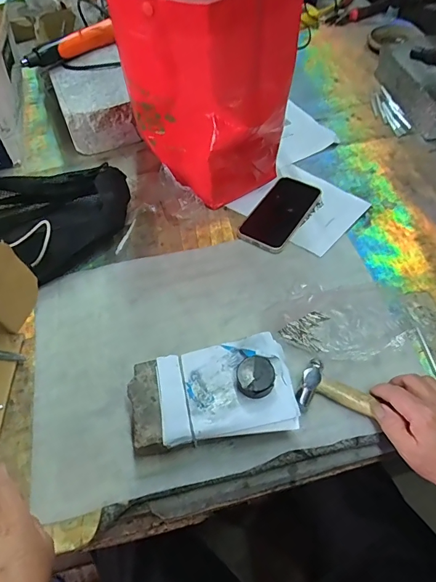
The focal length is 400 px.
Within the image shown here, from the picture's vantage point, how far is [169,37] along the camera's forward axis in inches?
16.37

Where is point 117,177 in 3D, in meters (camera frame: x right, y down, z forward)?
(-0.150, -0.169, 0.595)

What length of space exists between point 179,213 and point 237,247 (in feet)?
0.37

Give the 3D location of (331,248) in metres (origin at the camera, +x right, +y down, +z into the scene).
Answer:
(0.160, -0.060, 0.557)

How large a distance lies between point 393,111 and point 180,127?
42.6 cm

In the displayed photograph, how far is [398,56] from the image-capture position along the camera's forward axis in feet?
2.35

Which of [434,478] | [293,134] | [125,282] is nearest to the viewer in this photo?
[434,478]

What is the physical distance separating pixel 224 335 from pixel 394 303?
0.704 ft

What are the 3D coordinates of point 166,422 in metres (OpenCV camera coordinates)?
(-0.051, 0.130, 0.394)

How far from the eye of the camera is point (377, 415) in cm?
41.1

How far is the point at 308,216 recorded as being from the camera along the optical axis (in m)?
0.60

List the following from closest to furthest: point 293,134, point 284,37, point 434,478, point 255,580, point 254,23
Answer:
point 434,478, point 254,23, point 284,37, point 293,134, point 255,580

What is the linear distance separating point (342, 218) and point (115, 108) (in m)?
0.40

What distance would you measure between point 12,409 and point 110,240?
25.7cm

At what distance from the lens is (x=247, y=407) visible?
0.40 metres

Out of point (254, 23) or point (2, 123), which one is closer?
point (254, 23)

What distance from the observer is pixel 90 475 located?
1.331ft

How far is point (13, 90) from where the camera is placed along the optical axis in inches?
26.14

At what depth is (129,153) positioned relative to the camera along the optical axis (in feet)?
2.31

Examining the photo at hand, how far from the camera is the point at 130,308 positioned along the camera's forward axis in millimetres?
517

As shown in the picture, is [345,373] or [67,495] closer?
[67,495]

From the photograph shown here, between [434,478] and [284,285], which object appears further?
[284,285]

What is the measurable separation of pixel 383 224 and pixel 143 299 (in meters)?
0.36
